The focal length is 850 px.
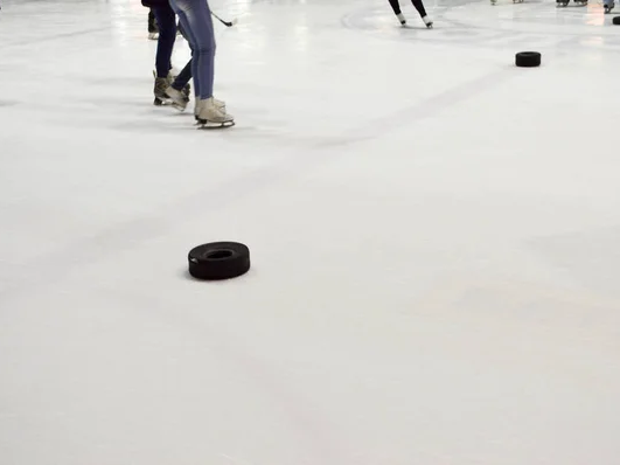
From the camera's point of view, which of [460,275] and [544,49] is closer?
[460,275]

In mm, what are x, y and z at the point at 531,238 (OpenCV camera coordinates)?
(671, 19, 2560)

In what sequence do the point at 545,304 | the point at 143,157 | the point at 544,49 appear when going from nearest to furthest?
the point at 545,304, the point at 143,157, the point at 544,49

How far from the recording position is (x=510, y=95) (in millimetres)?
4726

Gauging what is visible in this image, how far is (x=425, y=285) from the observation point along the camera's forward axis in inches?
88.6

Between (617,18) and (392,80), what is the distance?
310 cm

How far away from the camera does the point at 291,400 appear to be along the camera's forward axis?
1.71 m

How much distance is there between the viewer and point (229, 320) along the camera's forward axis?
81.9 inches

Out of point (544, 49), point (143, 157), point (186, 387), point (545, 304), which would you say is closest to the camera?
point (186, 387)

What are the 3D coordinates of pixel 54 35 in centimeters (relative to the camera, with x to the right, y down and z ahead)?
(-238, -183, 797)

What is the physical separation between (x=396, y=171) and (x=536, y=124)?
1.07 m

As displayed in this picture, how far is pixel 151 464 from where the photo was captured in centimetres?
151

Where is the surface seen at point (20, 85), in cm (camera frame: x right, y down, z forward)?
(-187, -95, 554)

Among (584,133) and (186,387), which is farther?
(584,133)

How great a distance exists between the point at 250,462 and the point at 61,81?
4.67 meters

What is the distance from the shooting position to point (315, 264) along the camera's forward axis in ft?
7.97

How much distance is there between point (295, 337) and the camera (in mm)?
1981

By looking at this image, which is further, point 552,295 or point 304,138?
point 304,138

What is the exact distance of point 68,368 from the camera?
187 cm

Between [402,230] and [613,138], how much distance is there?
1516mm

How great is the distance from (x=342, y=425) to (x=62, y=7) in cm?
1016

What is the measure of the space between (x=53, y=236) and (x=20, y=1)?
32.1 ft

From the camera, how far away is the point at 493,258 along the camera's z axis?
2413mm
